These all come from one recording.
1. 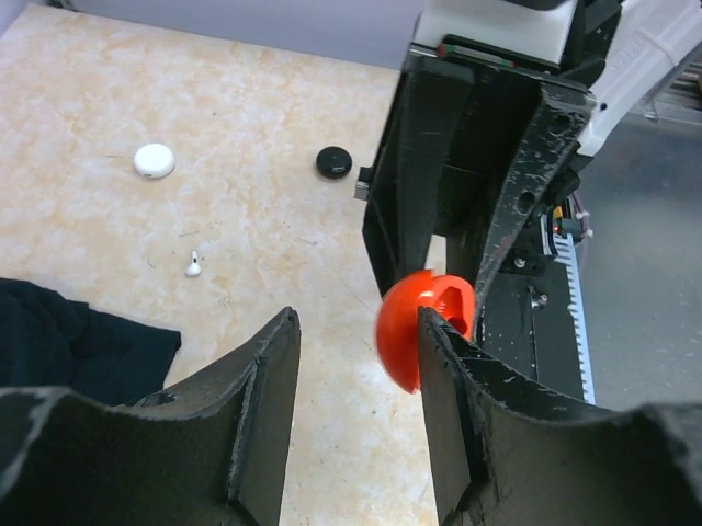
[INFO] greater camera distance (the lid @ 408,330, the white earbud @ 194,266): the white earbud
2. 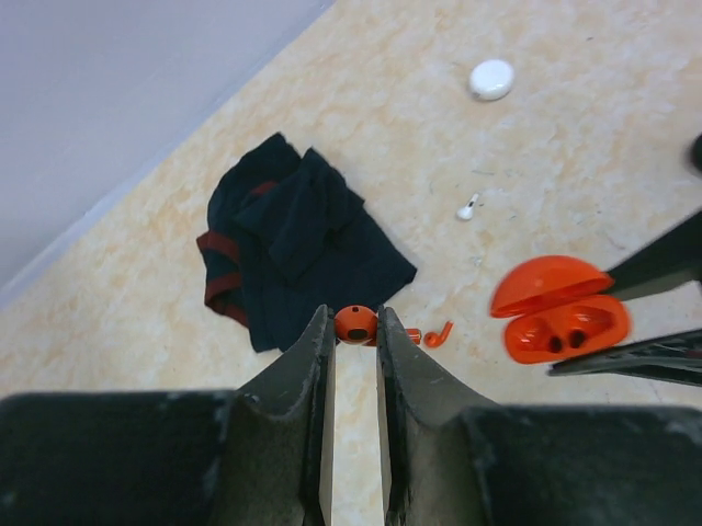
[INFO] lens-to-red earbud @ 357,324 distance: 5.4 inches
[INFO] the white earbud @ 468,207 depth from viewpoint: 17.2 inches
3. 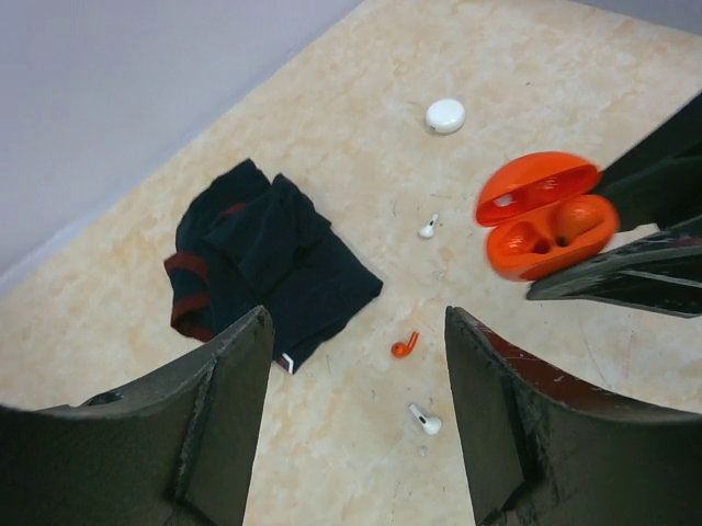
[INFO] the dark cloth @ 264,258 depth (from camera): 16.4 inches
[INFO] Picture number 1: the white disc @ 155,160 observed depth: 21.3 inches
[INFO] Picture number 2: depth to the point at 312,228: 16.3 inches
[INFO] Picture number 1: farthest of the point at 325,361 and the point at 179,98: the point at 179,98
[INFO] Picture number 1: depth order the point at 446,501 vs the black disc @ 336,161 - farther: the black disc @ 336,161
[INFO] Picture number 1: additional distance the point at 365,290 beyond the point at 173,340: 3.1 inches
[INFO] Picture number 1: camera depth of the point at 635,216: 24.0 inches
